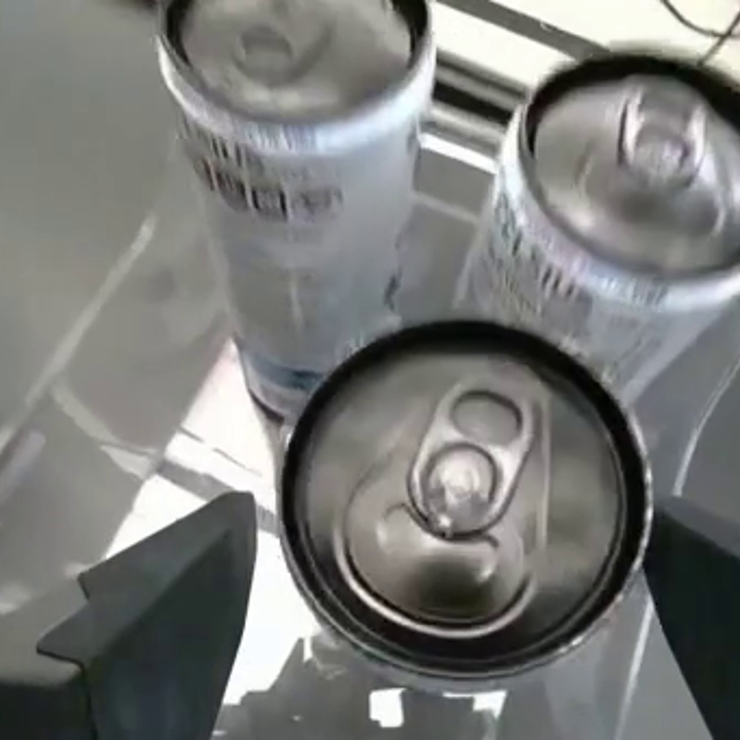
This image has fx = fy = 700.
- Determine whether the dark-topped can located at <641, 207> is positioned to the right of the gripper in the frame. Write 1 for yes and 0 for no.
- 1
- The grey can located at <294, 74> — how much sideways and how much up or down to line up?
- Left by 28 mm; up by 66 mm
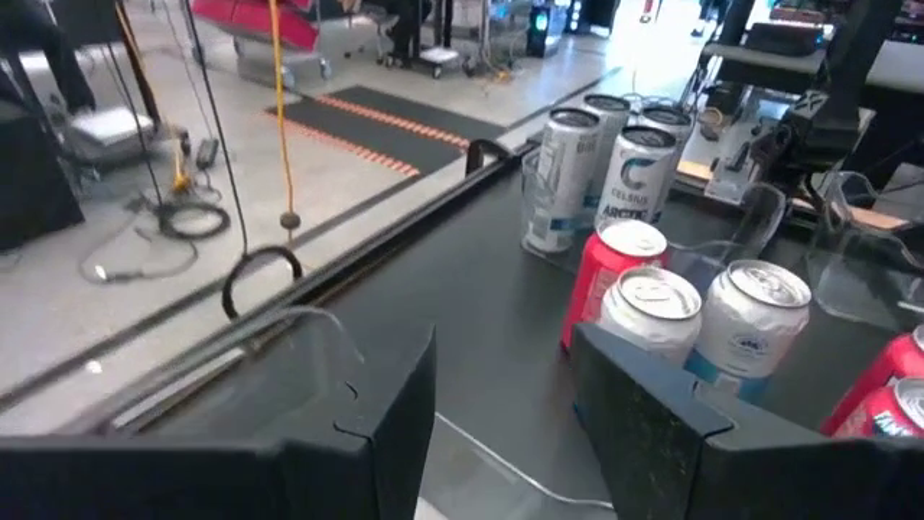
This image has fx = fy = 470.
- Determine whether the pale can located at <653, 302> is positioned to the right of the gripper in the frame. Write 1 for yes and 0 for no.
- 1
- The red soda can located at <887, 416> — how much sideways and how much up or down to line up?
- Right by 216 mm; down by 106 mm
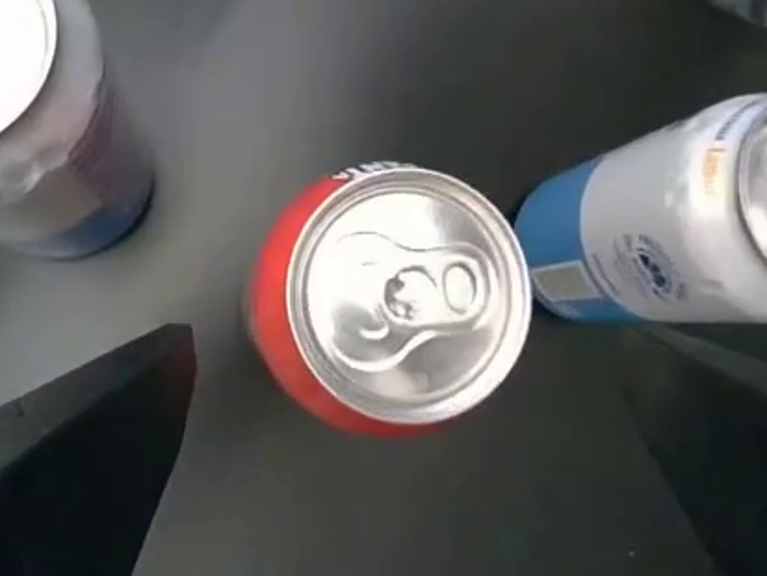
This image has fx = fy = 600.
- Determine whether the blue-and-silver can located at <736, 222> is positioned to the right of the gripper in the frame. Write 1 for yes and 0 for no.
- 1
- The red can located at <390, 294> — how much sideways and how much up or down to line up?
- Left by 3 mm; up by 5 mm
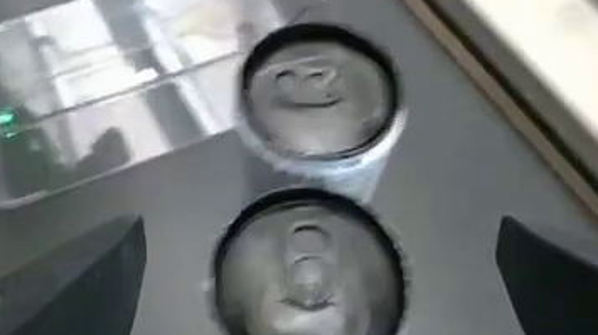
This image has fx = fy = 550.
- The grey can located at <322, 113> — how much sideways and how much up or down to line up?
- Right by 8 mm; up by 0 mm
